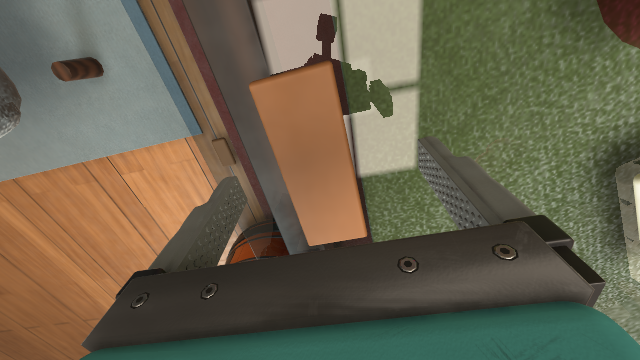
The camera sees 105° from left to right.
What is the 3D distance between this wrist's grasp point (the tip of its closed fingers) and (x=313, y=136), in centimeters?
4.5

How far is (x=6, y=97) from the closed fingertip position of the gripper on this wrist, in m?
0.934

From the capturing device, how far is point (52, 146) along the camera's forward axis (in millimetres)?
1053

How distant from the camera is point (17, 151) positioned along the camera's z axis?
42.10 inches

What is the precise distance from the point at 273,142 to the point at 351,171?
6.7 centimetres

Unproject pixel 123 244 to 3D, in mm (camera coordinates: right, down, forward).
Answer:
(-1095, 359, 1365)

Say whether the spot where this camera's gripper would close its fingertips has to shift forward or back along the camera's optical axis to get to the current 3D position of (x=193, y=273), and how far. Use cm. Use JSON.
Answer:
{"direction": "back", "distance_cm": 8.2}

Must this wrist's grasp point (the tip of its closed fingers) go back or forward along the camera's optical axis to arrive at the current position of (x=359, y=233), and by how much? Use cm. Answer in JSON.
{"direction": "forward", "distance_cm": 8.2}

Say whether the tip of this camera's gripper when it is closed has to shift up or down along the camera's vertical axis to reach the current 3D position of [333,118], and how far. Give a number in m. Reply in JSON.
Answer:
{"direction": "up", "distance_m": 0.040}

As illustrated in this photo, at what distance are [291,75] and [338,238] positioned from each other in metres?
0.152

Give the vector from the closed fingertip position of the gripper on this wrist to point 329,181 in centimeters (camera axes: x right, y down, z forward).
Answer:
(0.4, 0.6, 5.4)

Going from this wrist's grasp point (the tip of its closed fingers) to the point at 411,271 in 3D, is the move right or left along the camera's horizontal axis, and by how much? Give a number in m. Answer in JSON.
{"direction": "right", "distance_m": 0.017}

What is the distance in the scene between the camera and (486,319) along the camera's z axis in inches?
1.70

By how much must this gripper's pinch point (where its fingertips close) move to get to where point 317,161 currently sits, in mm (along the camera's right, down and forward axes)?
(-6, -10, 44)

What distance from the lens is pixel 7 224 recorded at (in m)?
1.309

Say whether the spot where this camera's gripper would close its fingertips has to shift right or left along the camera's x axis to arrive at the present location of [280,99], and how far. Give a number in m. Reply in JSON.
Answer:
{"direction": "left", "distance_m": 0.031}

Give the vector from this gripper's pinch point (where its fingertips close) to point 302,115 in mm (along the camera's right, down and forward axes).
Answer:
(-16, -42, 26)

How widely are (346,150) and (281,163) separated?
2.10 inches

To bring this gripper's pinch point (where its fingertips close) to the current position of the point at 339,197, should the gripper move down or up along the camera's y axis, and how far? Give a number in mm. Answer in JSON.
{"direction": "down", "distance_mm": 20}

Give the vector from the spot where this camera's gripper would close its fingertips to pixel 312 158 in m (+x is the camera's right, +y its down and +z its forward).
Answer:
(-0.010, -0.012, 0.043)
